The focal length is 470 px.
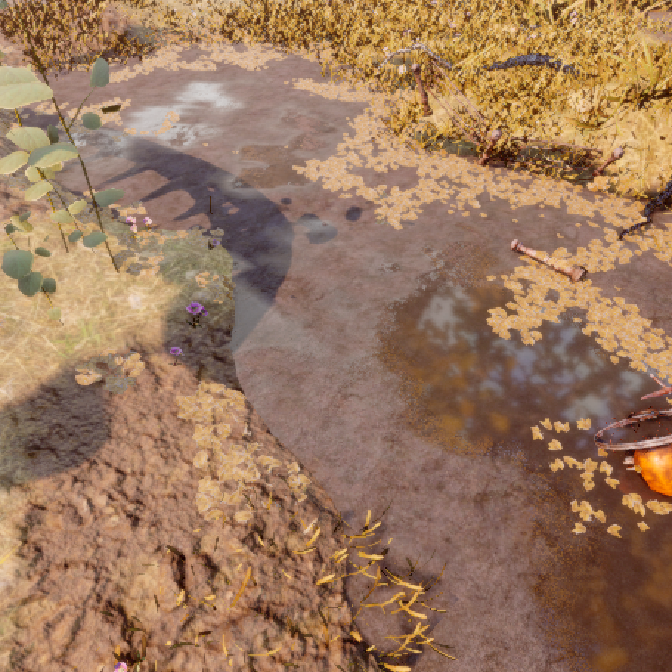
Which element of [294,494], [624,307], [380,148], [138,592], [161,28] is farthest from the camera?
[161,28]

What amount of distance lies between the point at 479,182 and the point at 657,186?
3161 mm

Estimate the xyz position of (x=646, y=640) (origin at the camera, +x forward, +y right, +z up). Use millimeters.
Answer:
(3863, 2611, -2578)

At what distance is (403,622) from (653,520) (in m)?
2.75

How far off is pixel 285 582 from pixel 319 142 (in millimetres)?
8406

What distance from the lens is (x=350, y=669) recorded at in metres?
3.47

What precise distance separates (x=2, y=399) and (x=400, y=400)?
13.9ft

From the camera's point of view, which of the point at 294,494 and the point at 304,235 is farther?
the point at 304,235

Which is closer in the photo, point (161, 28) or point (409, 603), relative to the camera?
point (409, 603)

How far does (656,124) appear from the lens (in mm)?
8860

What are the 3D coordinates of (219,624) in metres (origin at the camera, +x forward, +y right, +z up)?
(3.46, -0.91, -2.25)

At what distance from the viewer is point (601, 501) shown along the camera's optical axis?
186 inches

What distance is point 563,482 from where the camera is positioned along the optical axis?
4857 mm

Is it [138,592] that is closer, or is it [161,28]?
[138,592]

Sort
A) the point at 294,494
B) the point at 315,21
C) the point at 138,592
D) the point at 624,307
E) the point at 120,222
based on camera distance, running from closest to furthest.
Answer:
the point at 138,592 < the point at 294,494 < the point at 624,307 < the point at 120,222 < the point at 315,21

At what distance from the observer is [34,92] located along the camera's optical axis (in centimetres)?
449

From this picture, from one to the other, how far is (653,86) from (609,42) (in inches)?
201

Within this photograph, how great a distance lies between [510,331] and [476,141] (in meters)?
5.15

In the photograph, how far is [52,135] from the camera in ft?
17.8

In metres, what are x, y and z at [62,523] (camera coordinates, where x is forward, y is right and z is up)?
(3.94, -2.41, -1.66)

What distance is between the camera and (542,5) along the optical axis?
542 inches

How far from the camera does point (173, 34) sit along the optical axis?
1333 centimetres

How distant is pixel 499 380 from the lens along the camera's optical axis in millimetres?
5767
